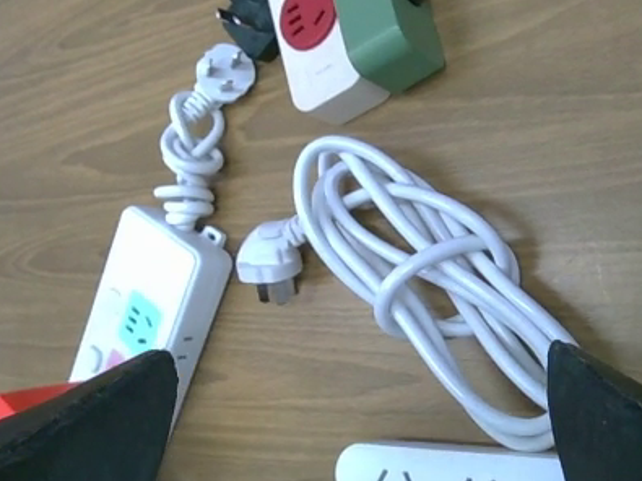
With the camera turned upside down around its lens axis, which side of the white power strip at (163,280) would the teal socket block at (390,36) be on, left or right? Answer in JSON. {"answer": "left"}
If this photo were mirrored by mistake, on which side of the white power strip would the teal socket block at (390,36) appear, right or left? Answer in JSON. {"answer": "left"}
